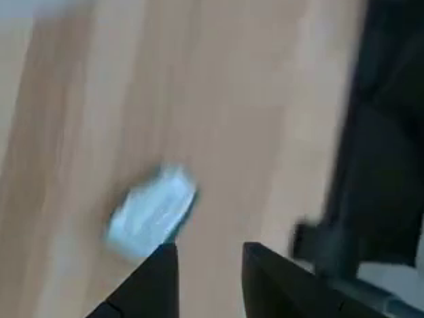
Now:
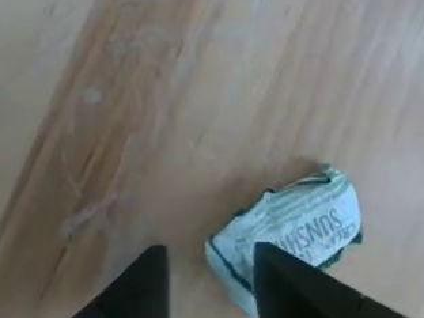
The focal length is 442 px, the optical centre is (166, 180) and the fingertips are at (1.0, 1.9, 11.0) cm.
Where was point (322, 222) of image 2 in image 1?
[166, 196]
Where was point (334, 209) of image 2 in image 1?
[174, 191]
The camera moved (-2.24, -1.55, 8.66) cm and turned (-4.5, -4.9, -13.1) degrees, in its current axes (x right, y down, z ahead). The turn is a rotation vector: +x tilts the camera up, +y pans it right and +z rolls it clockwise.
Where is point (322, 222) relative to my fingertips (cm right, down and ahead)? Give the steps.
Match in image 1: (166, 196)
Lens distortion: small
Corrected for the turn = (166, 196) rotated by (4.5, 4.9, 13.1) degrees = (204, 165)
Shift in x = 204 - 322 = -118 px
Pixels from centre = 204 - 166 = 38 px
Depth = (focal length * move right - pixels from centre * move ahead) / shift = (442 * (-2.24) - 38 * 8.66) / (-118) = (-990.08 - 329.08) / (-118) = -1319.16 / (-118) = 11.2 cm
Right of the camera = (x - centre x) * depth / focal length = (322 - 166) * 11.2 / 442 = 4.0 cm
Down from the camera = (y - centre y) * depth / focal length = (222 - 180) * 11.2 / 442 = 1.1 cm
Offset = (right, down, depth) - fingertips = (4.0, 1.1, 11.2) - (1.0, 1.9, 11.0) = (3.0, -0.8, 0.2) cm
Between the fingers? maybe
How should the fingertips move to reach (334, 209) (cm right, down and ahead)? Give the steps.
Match in image 1: (174, 191)
Lens distortion: small
Corrected for the turn = (174, 191) rotated by (4.5, 4.9, 13.1) degrees = (213, 162)
Shift in x = 213 - 334 = -121 px
Pixels from centre = 213 - 166 = 47 px
Depth = (focal length * move right - pixels from centre * move ahead) / shift = (442 * (-2.24) - 47 * 8.66) / (-121) = (-990.08 - 407.02) / (-121) = -1397.1 / (-121) = 11.5 cm
Right of the camera = (x - centre x) * depth / focal length = (334 - 166) * 11.5 / 442 = 4.4 cm
Down from the camera = (y - centre y) * depth / focal length = (209 - 180) * 11.5 / 442 = 0.8 cm
Offset = (right, down, depth) - fingertips = (4.4, 0.8, 11.5) - (1.0, 1.9, 11.0) = (3.4, -1.1, 0.5) cm
Between the fingers? maybe
